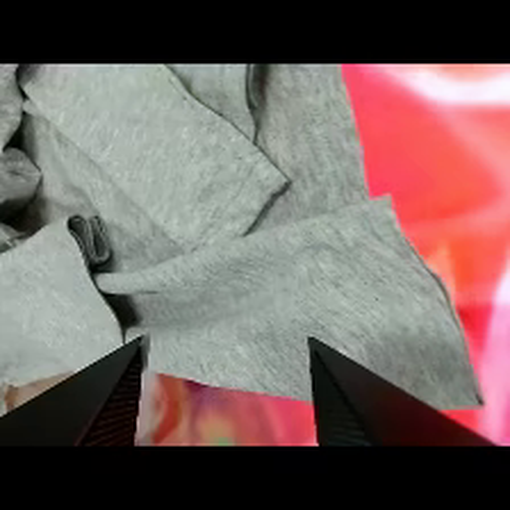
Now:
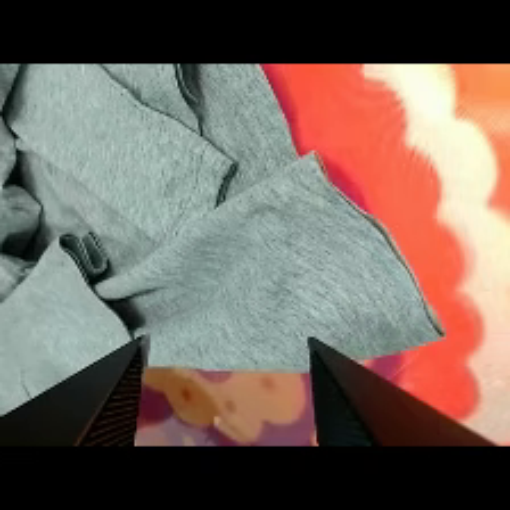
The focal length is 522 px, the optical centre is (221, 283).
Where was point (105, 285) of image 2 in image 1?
[108, 278]
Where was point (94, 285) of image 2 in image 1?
[95, 276]
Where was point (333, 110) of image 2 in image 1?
[419, 150]
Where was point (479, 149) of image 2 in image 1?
out of view
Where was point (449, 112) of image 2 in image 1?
out of view
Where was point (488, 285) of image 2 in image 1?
out of view
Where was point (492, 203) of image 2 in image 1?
out of view
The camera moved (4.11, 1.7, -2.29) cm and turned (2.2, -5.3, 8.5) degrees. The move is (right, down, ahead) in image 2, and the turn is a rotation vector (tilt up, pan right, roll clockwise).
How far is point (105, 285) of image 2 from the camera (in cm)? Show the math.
Same point in image 1: (108, 278)
Lens distortion: small
Without the rotation = (108, 278) rotated by (-2.2, 5.3, -8.5) degrees = (159, 311)
Parallax in x = 159 - 105 = 54 px
Pixels from centre = 159 - 221 = -62 px
Depth = (focal length * move right - pixels from centre * move ahead) / parallax = (522 * 4.11 - (-62) * (-2.29)) / 54 = (2145.42 - 141.98) / 54 = 2003.44 / 54 = 37.1 cm
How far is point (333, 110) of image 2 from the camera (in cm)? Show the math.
Same point in image 1: (419, 150)
Lens distortion: small
Without the rotation = (419, 150) rotated by (-2.2, 5.3, -8.5) degrees = (452, 134)
Parallax in x = 452 - 333 = 119 px
Pixels from centre = 452 - 221 = 231 px
Depth = (focal length * move right - pixels from centre * move ahead) / parallax = (522 * 4.11 - 231 * (-2.29)) / 119 = (2145.42 - (-528.99)) / 119 = 2674.41 / 119 = 22.5 cm
